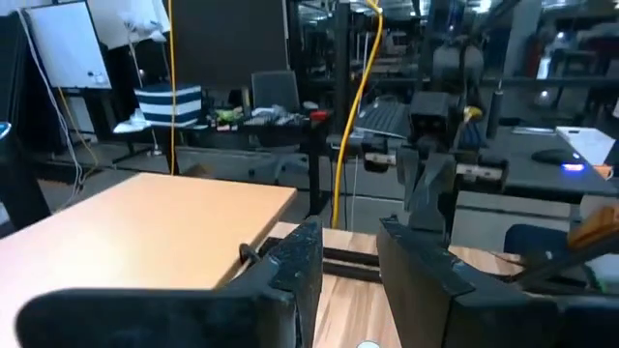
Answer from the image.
the spot at pixel (54, 131) depth value: 3.65 m
shallower of the spot at pixel (21, 97) and the spot at pixel (414, 140): the spot at pixel (414, 140)
range to the spot at pixel (206, 98): 2.41 m
